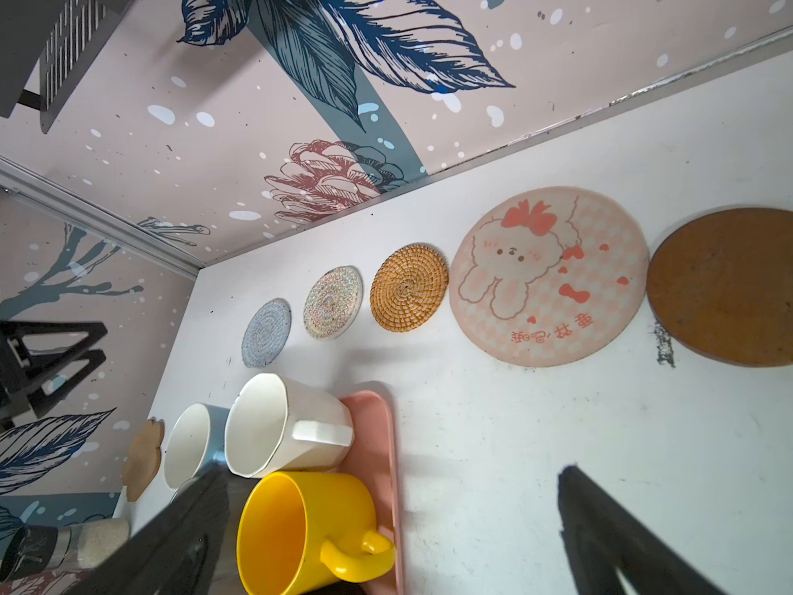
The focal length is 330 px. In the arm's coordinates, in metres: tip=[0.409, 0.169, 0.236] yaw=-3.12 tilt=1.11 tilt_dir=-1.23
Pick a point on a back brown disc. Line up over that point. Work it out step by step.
Back brown disc: at (759, 279)
Spot straight below the gripper: (544, 497)
Error right in the picture ≈ 0.171 m
Error up in the picture ≈ 0.117 m
Picture right, in the arm's axes = (cos(yaw), sin(yaw)) = (cos(-3.12), sin(-3.12)) = (-1.000, -0.022)
Picture up, in the arm's axes = (-sin(yaw), cos(yaw)) = (0.022, -1.000)
Move = error right × picture right + error up × picture up = 0.171 × (-1.000, -0.022) + 0.117 × (0.022, -1.000) = (-0.168, -0.121) m
Goal = tip + move = (0.409, 0.169) + (-0.168, -0.121) = (0.241, 0.048) m
Length of the move = √((-0.168)² + (-0.121)²) = 0.207 m
Lined up to begin with (within 0.02 m)? 0.207 ≥ 0.02, so no
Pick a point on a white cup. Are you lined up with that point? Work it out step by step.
White cup: at (290, 428)
Spot straight below the gripper: (544, 497)
Error right in the picture ≈ -0.169 m
Error up in the picture ≈ 0.049 m
Picture right, in the arm's axes = (cos(yaw), sin(yaw)) = (cos(-3.12), sin(-3.12)) = (-1.000, -0.022)
Picture up, in the arm's axes = (-sin(yaw), cos(yaw)) = (0.022, -1.000)
Move = error right × picture right + error up × picture up = -0.169 × (-1.000, -0.022) + 0.049 × (0.022, -1.000) = (0.170, -0.045) m
Goal = tip + move = (0.409, 0.169) + (0.170, -0.045) = (0.579, 0.124) m
Length of the move = √(0.170² + (-0.045)²) = 0.176 m
Lined up (within 0.02 m)? 0.176 ≥ 0.02, so no
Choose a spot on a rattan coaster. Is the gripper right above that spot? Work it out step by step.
Rattan coaster: at (409, 286)
Spot straight below the gripper: (544, 497)
Error right in the picture ≈ -0.104 m
Error up in the picture ≈ 0.210 m
Picture right, in the arm's axes = (cos(yaw), sin(yaw)) = (cos(-3.12), sin(-3.12)) = (-1.000, -0.022)
Picture up, in the arm's axes = (-sin(yaw), cos(yaw)) = (0.022, -1.000)
Move = error right × picture right + error up × picture up = -0.104 × (-1.000, -0.022) + 0.210 × (0.022, -1.000) = (0.109, -0.208) m
Goal = tip + move = (0.409, 0.169) + (0.109, -0.208) = (0.518, -0.039) m
Length of the move = √(0.109² + (-0.208)²) = 0.235 m
Lined up (within 0.02 m)? 0.235 ≥ 0.02, so no
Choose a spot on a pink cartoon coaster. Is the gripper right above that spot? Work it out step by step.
Pink cartoon coaster: at (550, 263)
Spot straight below the gripper: (544, 497)
Error right in the picture ≈ 0.050 m
Error up in the picture ≈ 0.182 m
Picture right, in the arm's axes = (cos(yaw), sin(yaw)) = (cos(-3.12), sin(-3.12)) = (-1.000, -0.022)
Picture up, in the arm's axes = (-sin(yaw), cos(yaw)) = (0.022, -1.000)
Move = error right × picture right + error up × picture up = 0.050 × (-1.000, -0.022) + 0.182 × (0.022, -1.000) = (-0.046, -0.183) m
Goal = tip + move = (0.409, 0.169) + (-0.046, -0.183) = (0.363, -0.014) m
Length of the move = √((-0.046)² + (-0.183)²) = 0.189 m
Lined up (within 0.02 m)? 0.189 ≥ 0.02, so no
